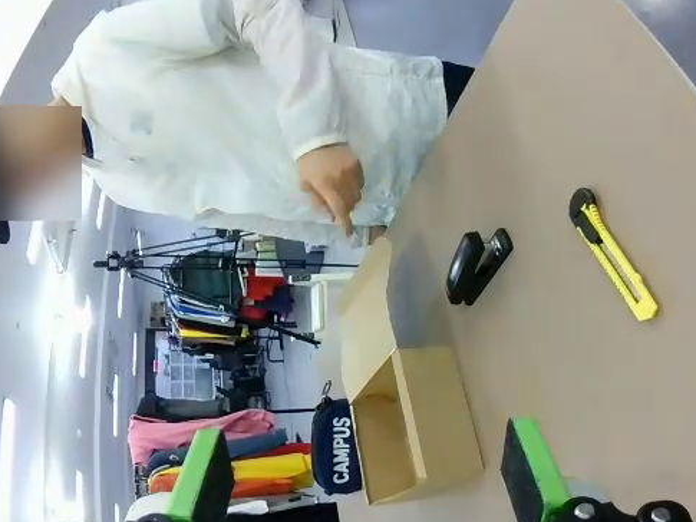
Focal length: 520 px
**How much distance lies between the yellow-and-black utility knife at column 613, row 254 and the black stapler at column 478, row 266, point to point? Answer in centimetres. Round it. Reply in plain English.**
The real-world distance between the yellow-and-black utility knife at column 613, row 254 and the black stapler at column 478, row 266 is approximately 21 centimetres.

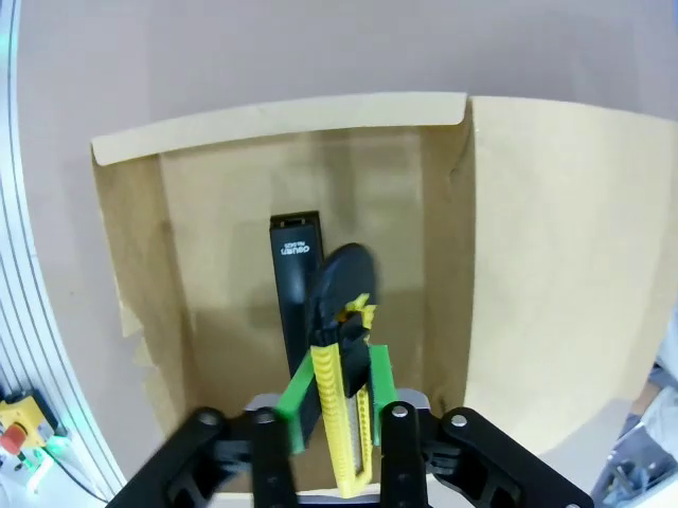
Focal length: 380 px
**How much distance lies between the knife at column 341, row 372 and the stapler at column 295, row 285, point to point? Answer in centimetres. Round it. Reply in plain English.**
The real-world distance between the knife at column 341, row 372 and the stapler at column 295, row 285 is approximately 10 centimetres.

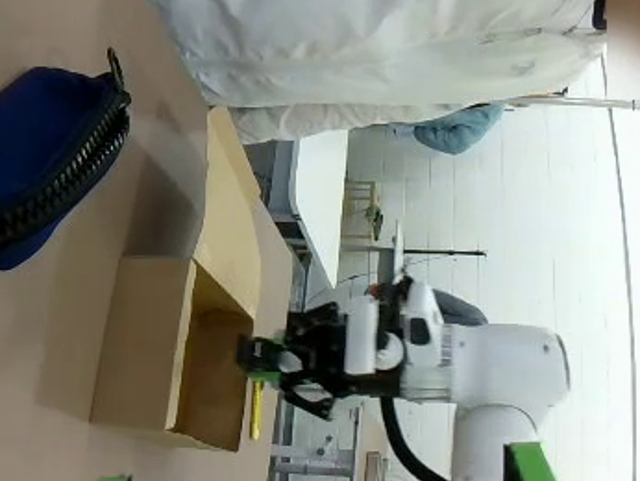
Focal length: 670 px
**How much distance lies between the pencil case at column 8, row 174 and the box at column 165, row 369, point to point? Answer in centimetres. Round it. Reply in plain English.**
The real-world distance between the pencil case at column 8, row 174 and the box at column 165, row 369 is approximately 30 centimetres.

